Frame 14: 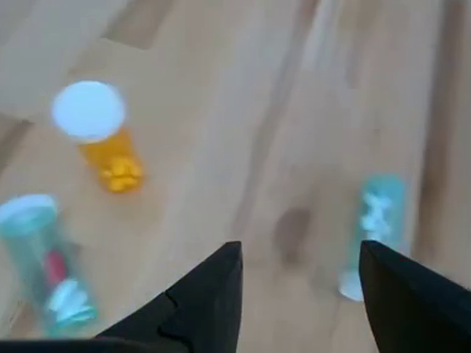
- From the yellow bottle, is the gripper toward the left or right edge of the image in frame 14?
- right
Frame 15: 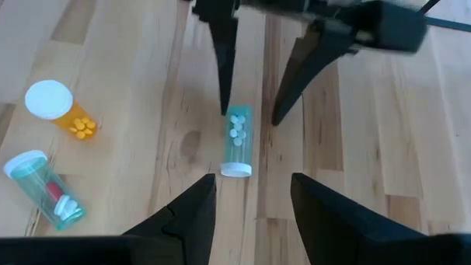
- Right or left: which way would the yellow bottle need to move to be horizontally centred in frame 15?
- right
